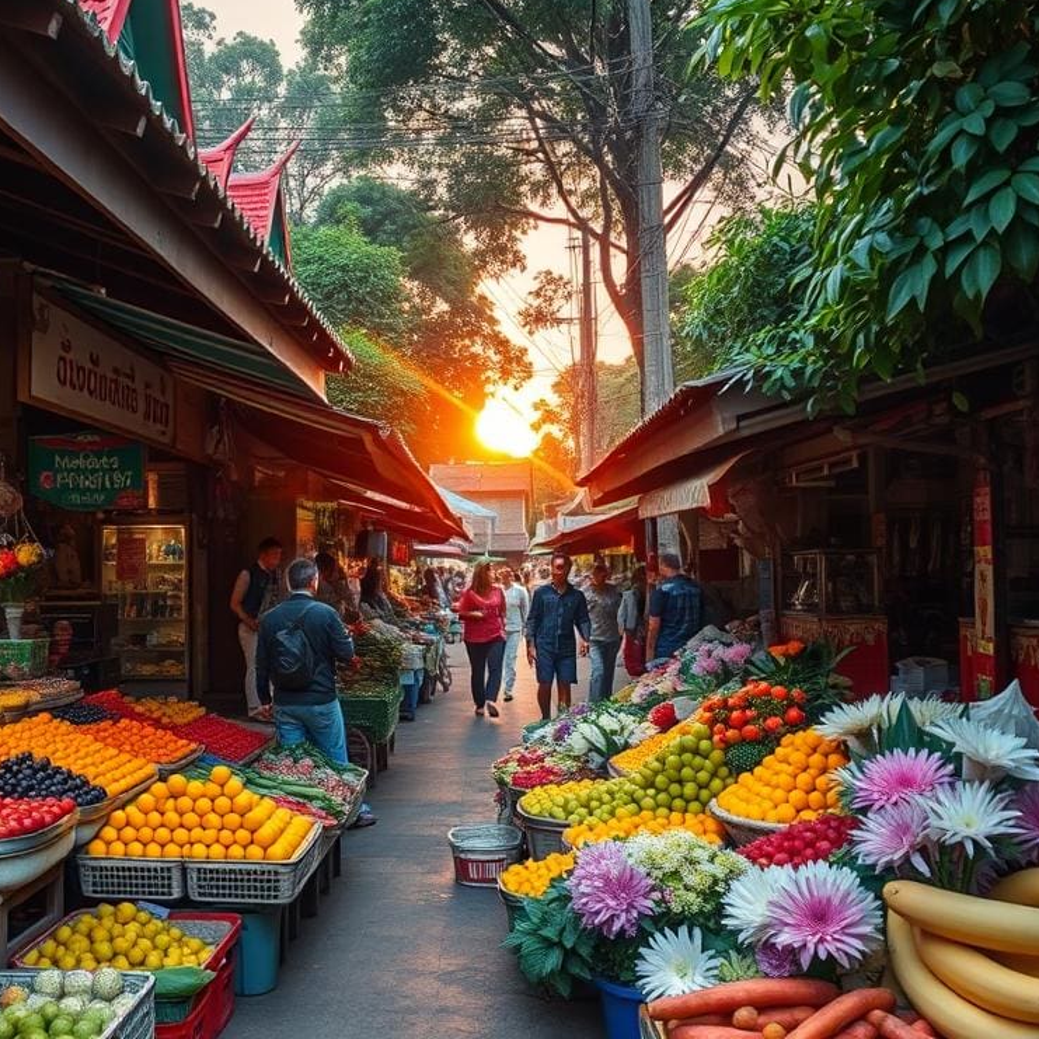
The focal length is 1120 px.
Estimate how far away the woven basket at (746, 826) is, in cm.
553.5
